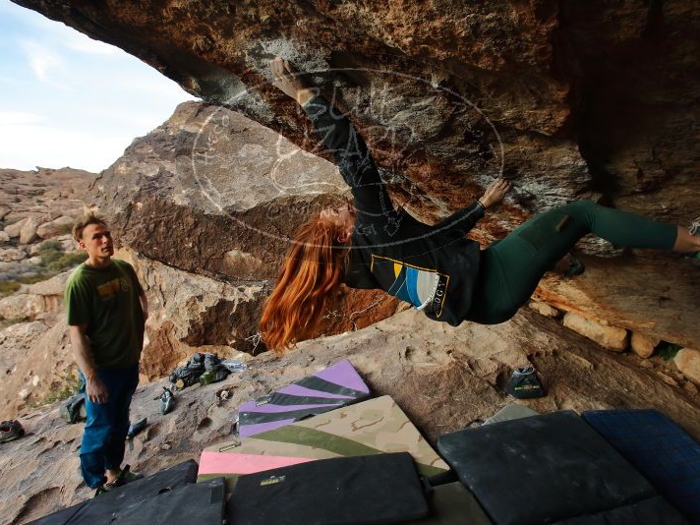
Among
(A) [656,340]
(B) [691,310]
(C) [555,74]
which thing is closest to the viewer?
(C) [555,74]

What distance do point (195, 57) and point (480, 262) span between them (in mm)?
2011

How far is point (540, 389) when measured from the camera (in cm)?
298

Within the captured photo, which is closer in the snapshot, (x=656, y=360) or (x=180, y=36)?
(x=180, y=36)

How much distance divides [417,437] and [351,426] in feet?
1.36

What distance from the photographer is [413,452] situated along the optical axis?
2.31m

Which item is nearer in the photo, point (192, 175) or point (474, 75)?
point (474, 75)

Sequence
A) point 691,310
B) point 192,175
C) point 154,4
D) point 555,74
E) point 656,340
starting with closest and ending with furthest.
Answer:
point 555,74 < point 154,4 < point 691,310 < point 656,340 < point 192,175

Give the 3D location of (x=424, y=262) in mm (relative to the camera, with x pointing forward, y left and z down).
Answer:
(2181, -364, -2)

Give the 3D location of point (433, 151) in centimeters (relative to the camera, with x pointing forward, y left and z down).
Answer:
(268, -50, -67)

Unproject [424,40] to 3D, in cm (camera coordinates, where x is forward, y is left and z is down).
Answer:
(169, -28, -84)

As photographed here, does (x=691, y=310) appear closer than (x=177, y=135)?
Yes

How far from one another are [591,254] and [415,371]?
58.7 inches

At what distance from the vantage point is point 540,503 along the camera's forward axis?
173 centimetres

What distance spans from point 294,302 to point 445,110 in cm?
125

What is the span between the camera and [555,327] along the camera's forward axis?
409 cm

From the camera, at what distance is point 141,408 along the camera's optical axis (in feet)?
12.9

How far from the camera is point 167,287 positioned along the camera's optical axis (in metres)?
5.74

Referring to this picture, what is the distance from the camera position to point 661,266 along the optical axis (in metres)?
2.90

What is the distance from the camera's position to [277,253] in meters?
5.74

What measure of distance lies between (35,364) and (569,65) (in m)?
7.85

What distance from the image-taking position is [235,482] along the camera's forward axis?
202cm

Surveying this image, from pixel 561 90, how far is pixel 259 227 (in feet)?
13.5
